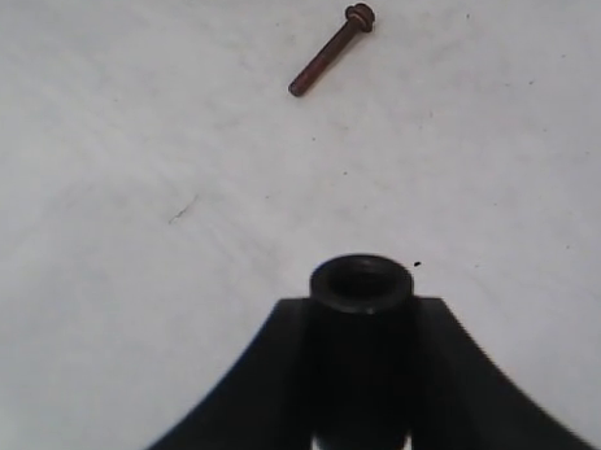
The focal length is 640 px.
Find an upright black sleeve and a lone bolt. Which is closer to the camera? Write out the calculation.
Upright black sleeve: pixel (360, 284), depth ≈ 11.7 cm
Lone bolt: pixel (332, 49), depth ≈ 39.4 cm
Depths: 11.7 < 39.4
Closer to the camera: upright black sleeve
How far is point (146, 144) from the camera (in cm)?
36.4
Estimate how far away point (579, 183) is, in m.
0.37
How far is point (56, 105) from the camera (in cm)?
37.1
